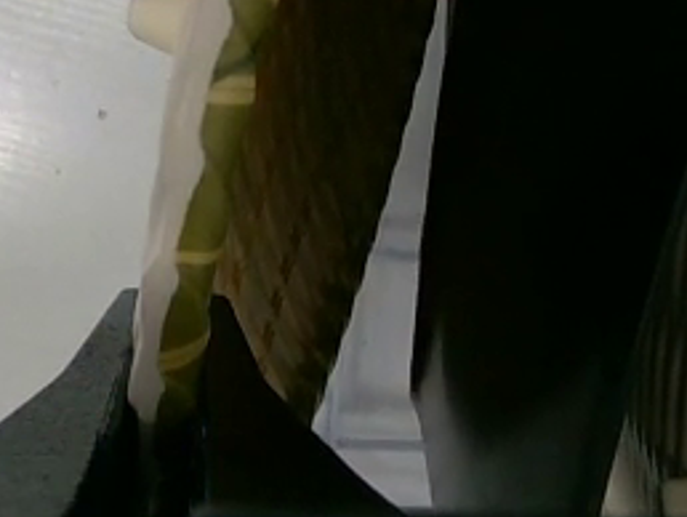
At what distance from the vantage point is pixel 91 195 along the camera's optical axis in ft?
1.030

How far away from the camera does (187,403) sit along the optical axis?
10.3cm

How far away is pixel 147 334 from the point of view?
0.107 metres

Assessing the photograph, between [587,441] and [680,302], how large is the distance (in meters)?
0.056

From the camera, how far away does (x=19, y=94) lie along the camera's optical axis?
30.3cm

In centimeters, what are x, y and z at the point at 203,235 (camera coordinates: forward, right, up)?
(10.1, -1.4, 0.2)

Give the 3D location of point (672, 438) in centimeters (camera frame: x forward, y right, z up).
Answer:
(18.1, 5.4, -2.9)

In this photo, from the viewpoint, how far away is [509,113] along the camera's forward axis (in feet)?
0.513

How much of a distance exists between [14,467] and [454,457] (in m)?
0.105

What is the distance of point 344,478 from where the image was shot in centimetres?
8.5

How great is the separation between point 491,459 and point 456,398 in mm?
18

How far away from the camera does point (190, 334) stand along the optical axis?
10.8 cm

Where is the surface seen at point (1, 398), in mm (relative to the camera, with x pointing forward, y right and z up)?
(333, -112, -46)

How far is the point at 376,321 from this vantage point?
1.091 ft

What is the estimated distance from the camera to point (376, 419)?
343mm

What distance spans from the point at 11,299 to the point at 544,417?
8.75 inches

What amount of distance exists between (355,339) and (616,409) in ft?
0.681
